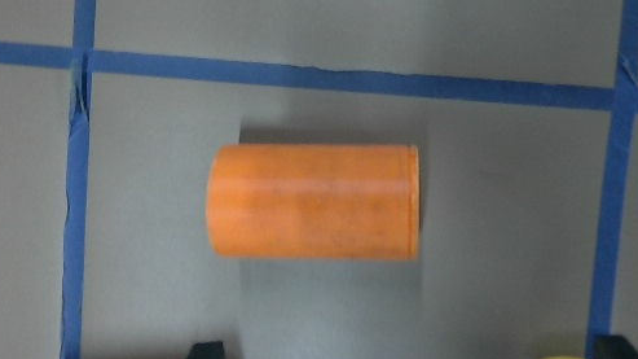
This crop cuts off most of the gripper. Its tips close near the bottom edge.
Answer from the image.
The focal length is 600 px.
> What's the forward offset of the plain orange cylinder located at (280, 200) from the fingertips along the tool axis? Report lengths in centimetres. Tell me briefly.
About 7.4 centimetres along the axis.
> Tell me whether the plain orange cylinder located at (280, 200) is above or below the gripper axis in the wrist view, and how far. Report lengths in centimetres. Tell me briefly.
Target offset 2.5 centimetres up.
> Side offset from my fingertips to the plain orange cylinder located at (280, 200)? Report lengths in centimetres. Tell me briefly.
Roughly 4.3 centimetres to the left.
